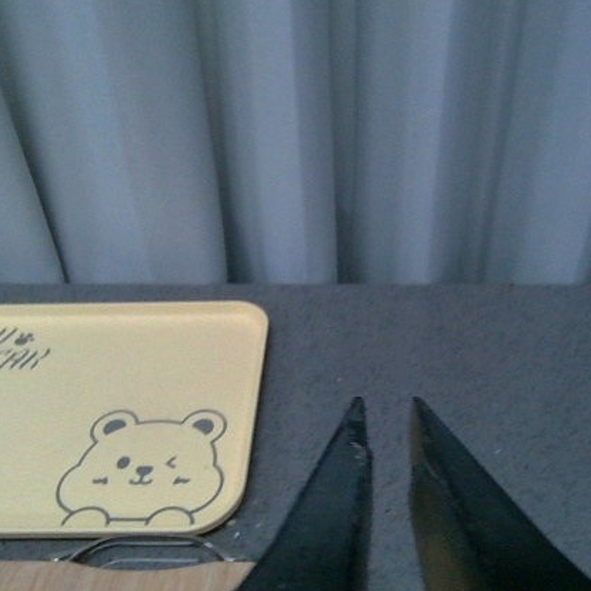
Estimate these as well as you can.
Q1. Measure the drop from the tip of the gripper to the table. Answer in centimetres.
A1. 22.8 cm

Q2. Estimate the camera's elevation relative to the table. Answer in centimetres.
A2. 30.0 cm

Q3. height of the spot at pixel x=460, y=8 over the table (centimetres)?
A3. 24.9 cm

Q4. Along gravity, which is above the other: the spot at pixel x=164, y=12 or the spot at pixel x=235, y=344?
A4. the spot at pixel x=164, y=12

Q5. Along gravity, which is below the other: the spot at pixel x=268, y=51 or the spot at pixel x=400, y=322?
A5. the spot at pixel x=400, y=322

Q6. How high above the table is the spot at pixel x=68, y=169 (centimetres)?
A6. 12.4 cm

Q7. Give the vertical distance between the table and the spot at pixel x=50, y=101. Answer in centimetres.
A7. 18.4 cm

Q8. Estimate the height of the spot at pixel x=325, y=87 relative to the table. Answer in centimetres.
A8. 18.9 cm

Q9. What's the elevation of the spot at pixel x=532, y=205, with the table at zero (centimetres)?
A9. 7.8 cm

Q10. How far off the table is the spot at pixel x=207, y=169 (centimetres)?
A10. 12.2 cm

